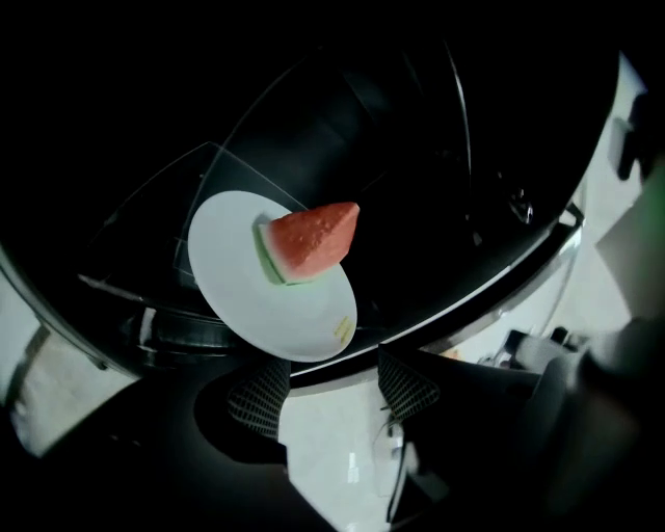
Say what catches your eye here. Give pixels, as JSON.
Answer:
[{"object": "fridge shelf", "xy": [147, 223]}]

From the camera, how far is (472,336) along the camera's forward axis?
0.179m

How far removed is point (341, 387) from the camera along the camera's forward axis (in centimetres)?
27.0

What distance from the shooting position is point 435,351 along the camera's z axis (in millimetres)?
204

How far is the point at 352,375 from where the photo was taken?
0.860ft

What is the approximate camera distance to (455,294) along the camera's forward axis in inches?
7.82

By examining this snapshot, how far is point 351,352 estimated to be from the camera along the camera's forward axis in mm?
266

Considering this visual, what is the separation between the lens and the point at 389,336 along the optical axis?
0.241 metres
